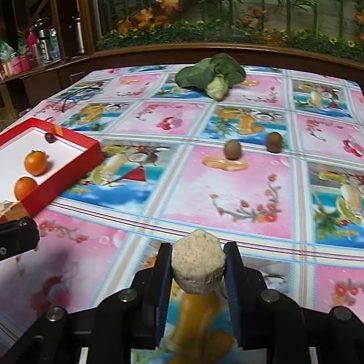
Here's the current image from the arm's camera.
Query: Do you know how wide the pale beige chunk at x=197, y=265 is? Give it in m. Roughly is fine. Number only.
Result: 0.02
